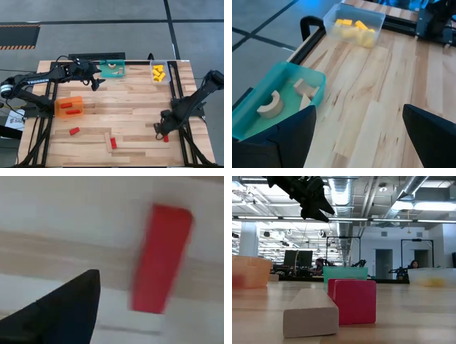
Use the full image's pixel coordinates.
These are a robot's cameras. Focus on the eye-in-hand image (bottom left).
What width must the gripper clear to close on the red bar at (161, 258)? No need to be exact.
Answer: approximately 3 centimetres
